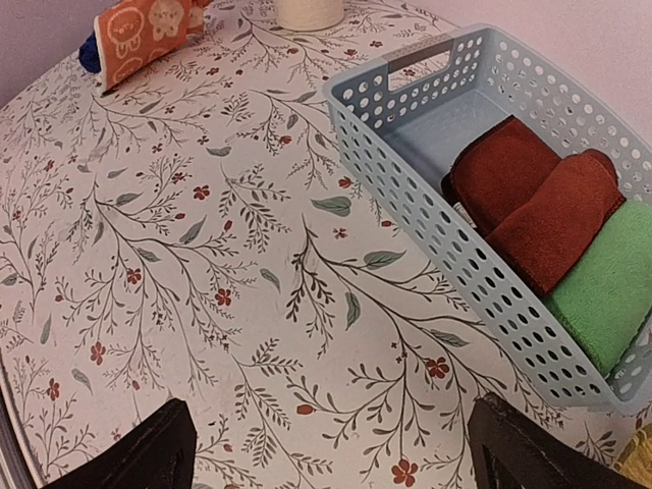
point (x=564, y=422) depth - 0.19 meters
estimated 3D distance, point (x=200, y=440) to point (x=168, y=145) - 0.28 meters
point (x=168, y=145)/point (x=189, y=299) farther from lens - Point (x=168, y=145)
distance from camera to point (x=490, y=128) - 0.31 meters
